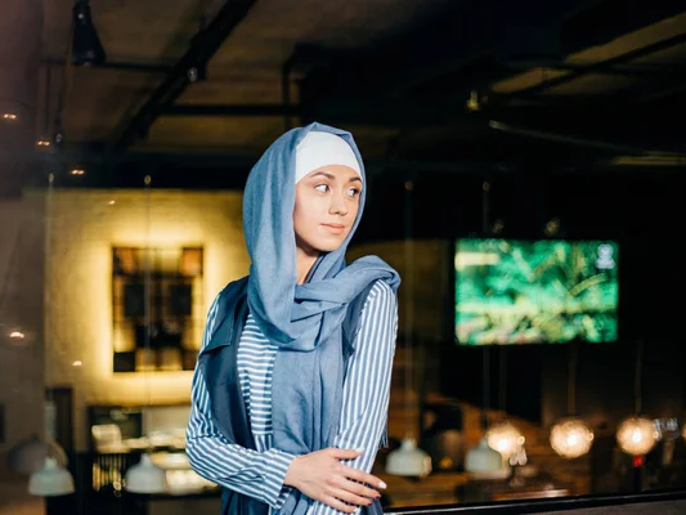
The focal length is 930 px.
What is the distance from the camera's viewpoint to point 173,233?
550 centimetres

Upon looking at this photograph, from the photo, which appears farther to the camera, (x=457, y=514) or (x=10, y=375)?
(x=10, y=375)

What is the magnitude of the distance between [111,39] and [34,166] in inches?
34.9

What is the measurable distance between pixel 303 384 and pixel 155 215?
4.00 metres

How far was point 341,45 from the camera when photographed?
191 inches

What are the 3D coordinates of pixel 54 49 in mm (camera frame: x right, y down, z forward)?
(-1385, -999, 4443)

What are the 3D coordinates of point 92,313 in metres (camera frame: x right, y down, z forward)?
(-1.42, 0.32, 5.24)

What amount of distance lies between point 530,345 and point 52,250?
12.0 ft

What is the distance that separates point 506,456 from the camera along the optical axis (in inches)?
260

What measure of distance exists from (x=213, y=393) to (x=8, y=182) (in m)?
3.63

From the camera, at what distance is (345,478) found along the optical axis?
1527 mm

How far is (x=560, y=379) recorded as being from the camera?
7.30m

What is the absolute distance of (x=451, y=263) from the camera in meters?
6.45

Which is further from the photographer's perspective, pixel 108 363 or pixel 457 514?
pixel 108 363

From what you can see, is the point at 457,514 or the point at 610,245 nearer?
the point at 457,514

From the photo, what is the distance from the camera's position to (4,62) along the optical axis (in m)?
4.35

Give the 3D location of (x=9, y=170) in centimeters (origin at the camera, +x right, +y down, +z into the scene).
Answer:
(-175, -46, 486)

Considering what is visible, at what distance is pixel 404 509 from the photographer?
10.7 feet

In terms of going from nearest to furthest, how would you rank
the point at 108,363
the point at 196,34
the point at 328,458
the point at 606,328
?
the point at 328,458 < the point at 196,34 < the point at 108,363 < the point at 606,328

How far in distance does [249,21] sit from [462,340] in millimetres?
2914

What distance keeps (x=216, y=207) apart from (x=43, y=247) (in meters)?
0.99

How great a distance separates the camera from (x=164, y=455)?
556 cm

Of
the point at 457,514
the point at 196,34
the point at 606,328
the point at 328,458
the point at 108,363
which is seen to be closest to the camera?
the point at 328,458
